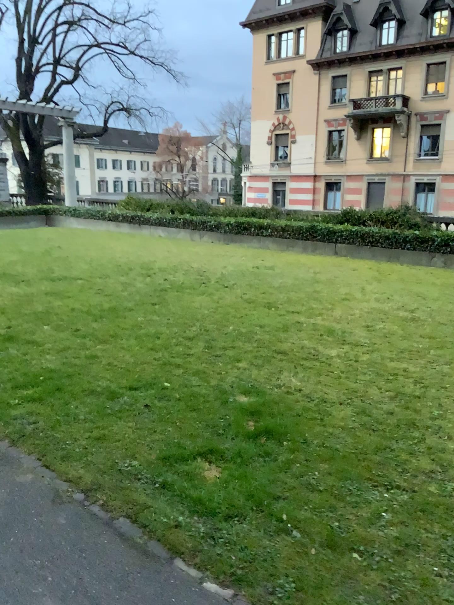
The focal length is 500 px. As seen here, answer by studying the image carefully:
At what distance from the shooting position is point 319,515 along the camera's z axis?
92.0 inches

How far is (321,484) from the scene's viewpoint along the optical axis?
8.44 ft

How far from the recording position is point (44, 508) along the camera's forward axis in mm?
2402

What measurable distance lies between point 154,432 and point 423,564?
1.68 meters

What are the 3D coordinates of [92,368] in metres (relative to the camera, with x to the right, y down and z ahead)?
(-1.11, 0.60, 4.16)

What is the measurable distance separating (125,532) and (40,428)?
122cm

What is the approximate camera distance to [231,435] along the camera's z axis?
3.07m

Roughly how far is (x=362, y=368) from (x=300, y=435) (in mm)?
1304

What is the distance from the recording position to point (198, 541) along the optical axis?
2.17 meters

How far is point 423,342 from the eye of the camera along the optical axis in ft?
15.9

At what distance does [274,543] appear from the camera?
2.14m

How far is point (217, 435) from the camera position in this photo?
10.1 ft

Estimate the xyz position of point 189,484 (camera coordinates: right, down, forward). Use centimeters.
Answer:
(-19, 96, 257)

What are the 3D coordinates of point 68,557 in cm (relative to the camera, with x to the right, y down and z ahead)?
(-65, 108, 207)

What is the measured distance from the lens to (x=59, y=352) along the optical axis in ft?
14.9

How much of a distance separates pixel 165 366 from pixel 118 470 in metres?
1.58

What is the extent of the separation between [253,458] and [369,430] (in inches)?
31.8
